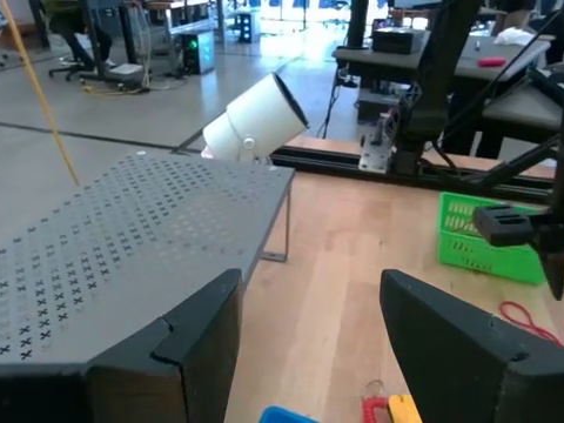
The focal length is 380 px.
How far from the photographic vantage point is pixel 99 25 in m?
4.067

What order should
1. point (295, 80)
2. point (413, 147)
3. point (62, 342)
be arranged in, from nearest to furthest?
point (62, 342)
point (413, 147)
point (295, 80)

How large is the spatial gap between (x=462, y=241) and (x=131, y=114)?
3596 millimetres

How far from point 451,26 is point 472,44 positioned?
718 mm

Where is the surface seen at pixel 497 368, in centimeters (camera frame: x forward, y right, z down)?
(5.9, 3.4, 2.4)

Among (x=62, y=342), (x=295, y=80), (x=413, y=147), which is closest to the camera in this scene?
(x=62, y=342)

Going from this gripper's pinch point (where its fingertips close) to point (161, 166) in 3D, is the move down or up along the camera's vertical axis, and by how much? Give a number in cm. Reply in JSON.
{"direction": "up", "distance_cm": 7.3}

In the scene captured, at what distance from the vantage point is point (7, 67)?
5005 mm

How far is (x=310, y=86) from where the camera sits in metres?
4.000

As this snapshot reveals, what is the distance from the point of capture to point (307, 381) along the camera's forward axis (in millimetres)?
365

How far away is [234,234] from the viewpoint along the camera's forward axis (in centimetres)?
33.5

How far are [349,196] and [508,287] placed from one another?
279mm

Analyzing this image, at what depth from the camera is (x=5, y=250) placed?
308mm

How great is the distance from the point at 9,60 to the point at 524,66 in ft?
20.011

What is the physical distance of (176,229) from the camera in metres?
0.340

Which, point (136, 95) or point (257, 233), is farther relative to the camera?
point (136, 95)

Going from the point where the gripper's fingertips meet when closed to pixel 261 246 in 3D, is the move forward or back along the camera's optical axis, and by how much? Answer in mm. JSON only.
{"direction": "forward", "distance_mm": 216}

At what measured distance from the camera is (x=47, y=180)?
2463 millimetres

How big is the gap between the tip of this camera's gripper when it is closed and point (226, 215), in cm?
25.9

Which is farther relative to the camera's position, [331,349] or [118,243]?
[331,349]

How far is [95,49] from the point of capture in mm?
4075

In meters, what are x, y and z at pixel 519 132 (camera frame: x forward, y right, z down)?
(0.874, 0.545, -0.182)

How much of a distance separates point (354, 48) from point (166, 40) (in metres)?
4.192

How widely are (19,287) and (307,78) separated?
14.207 ft

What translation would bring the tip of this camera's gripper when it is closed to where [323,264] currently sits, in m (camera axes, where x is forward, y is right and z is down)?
(0.403, 0.047, 0.052)

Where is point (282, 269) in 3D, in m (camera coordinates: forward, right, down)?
(0.504, 0.001, 0.077)

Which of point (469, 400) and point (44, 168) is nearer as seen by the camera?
point (469, 400)
